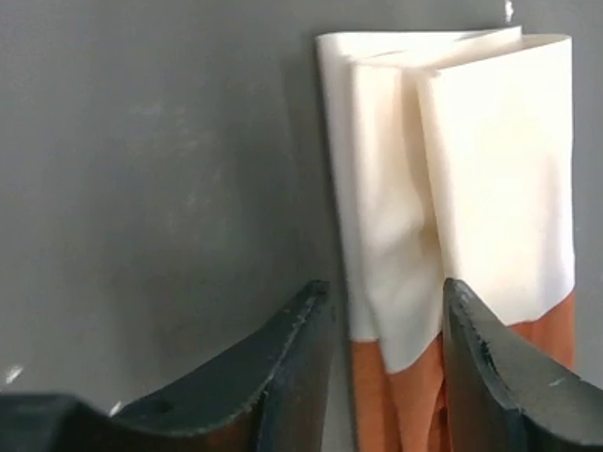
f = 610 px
Guess how far the spot at (3, 100) is from the lens. Use cm. Just the number. 11.5
Guess how far the spot at (258, 48) is from the lens. Use cm. Just the number. 13.6
Guess how far the spot at (120, 6) is from the lens. Use cm. Just the number. 12.1
Guess how far the spot at (159, 358) is from the lens. Use cm. Just the number. 13.6
Guess how far the spot at (331, 202) is from the lens. Use cm. Just the number. 15.2
